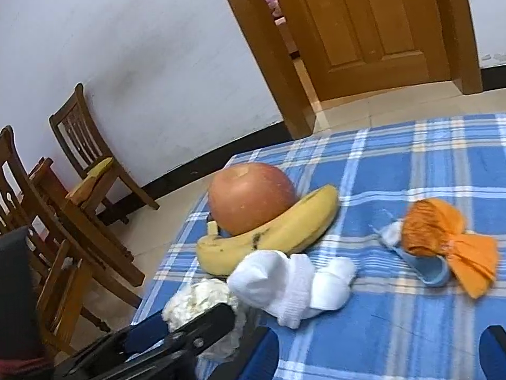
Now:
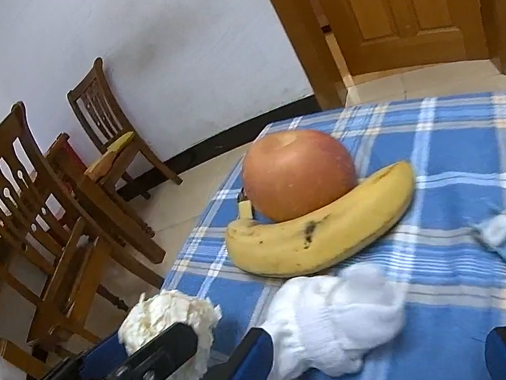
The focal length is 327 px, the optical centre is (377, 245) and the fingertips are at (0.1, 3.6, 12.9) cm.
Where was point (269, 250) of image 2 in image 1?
[228, 256]
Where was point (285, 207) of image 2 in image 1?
[239, 224]
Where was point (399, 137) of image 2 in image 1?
[334, 165]
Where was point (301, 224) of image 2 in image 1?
[250, 236]
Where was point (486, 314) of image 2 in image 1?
[383, 297]
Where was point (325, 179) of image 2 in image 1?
[269, 202]
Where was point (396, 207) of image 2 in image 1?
[320, 220]
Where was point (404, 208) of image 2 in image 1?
[329, 221]
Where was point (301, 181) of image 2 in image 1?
[250, 204]
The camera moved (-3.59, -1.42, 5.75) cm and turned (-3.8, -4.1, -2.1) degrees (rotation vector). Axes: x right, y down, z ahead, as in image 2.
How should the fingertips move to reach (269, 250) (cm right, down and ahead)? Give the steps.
Match in image 1: (228, 256)
Lens distortion: significant, but it mostly cancels in the depth
Without the rotation = (228, 256) rotated by (3.8, 4.1, 2.1) degrees = (255, 229)
Disparity in y = 229 - 250 = -21 px
Pixels from centre = 229 - 245 = -16 px
Depth = (focal length × move down - pixels from centre × move ahead) / disparity = (327 × (-1.42) - (-16) × 5.75) / (-21) = (-464.34 - (-92)) / (-21) = -372.34 / (-21) = 17.7 cm
Right of the camera ≈ -6.1 cm
Down from the camera ≈ 0.3 cm
From the fingertips = (right, down, depth) - fingertips = (-6.1, 0.3, 17.7) - (0.1, 3.6, 12.9) = (-6.2, -3.3, 4.8) cm
Would closing now pinch that exact spot? no
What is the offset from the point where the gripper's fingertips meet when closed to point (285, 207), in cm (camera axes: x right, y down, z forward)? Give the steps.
Match in image 1: (239, 224)
Lens distortion: too large to triangulate
Depth by eye ≈ 19.4 cm
Right of the camera ≈ -5.7 cm
Down from the camera ≈ -2.4 cm
From the fingertips = (right, down, depth) - fingertips = (-5.7, -2.4, 19.4) - (0.1, 3.6, 12.9) = (-5.8, -6.0, 6.5) cm
Would closing now pinch that exact spot? no
